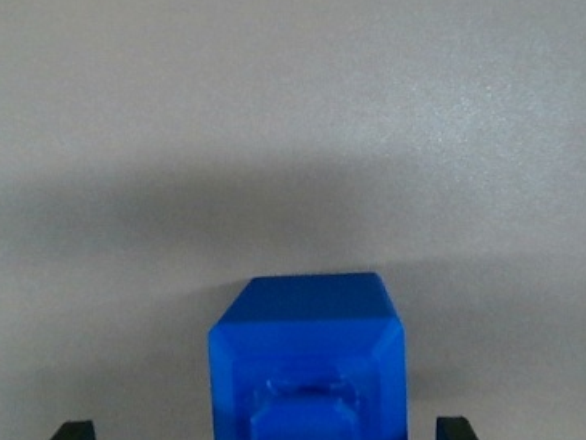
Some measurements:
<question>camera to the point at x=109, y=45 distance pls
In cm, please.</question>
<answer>21.2 centimeters or so.</answer>
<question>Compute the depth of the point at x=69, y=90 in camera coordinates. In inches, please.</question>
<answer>Around 8.4 inches.</answer>
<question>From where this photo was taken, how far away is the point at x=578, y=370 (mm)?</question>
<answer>Somewhere near 206 millimeters.</answer>
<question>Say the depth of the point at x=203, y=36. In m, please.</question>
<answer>It's about 0.210 meters away.</answer>
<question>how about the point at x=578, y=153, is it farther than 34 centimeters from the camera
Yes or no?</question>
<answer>No</answer>
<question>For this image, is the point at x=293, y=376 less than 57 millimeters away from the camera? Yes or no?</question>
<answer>No</answer>
